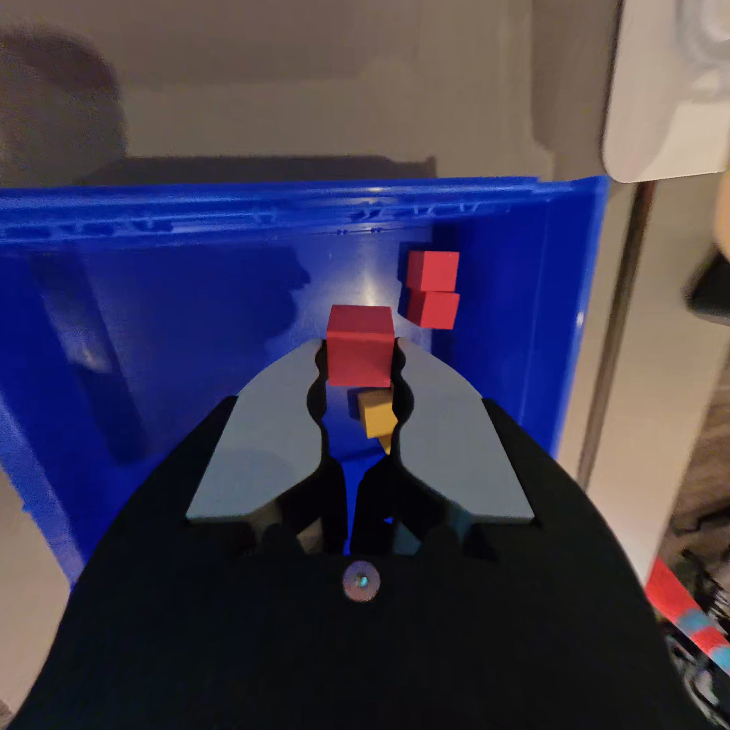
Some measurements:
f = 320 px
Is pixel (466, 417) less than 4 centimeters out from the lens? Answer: no
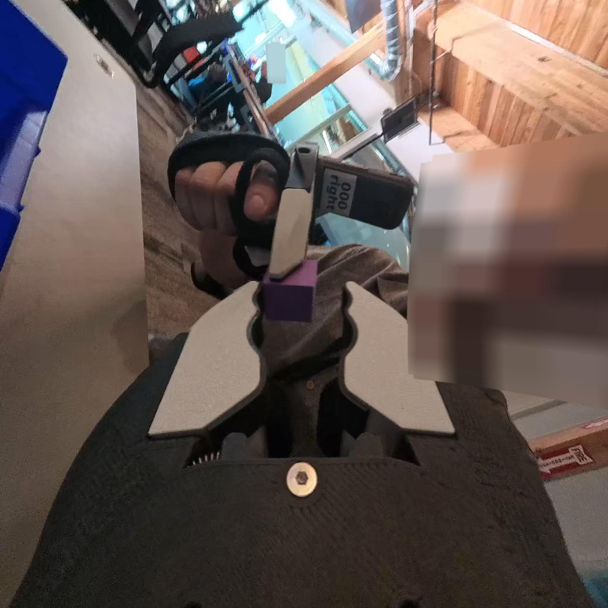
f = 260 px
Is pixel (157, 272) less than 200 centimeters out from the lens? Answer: yes
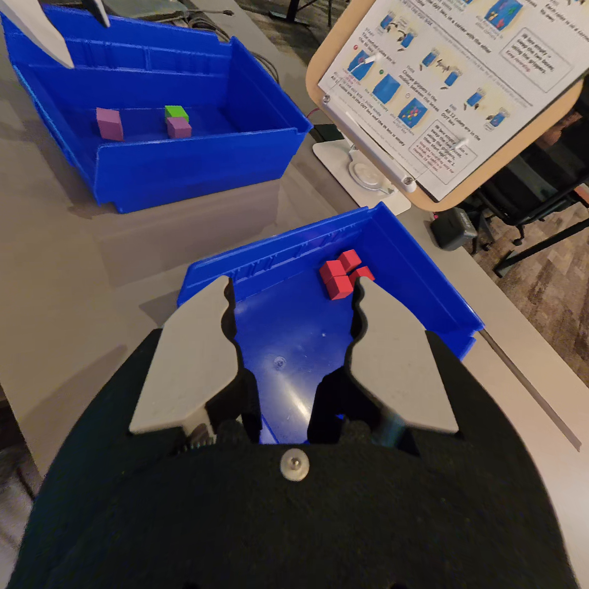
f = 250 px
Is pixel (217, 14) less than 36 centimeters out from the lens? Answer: no
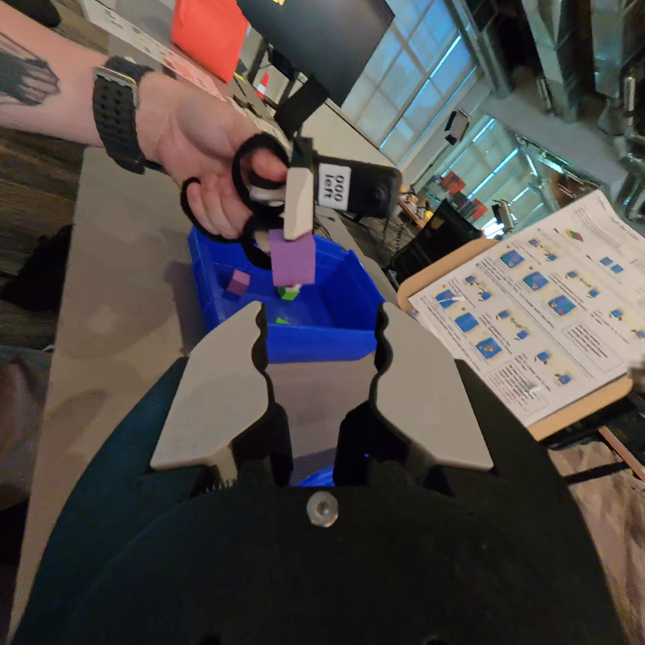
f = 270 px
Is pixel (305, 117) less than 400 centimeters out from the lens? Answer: yes
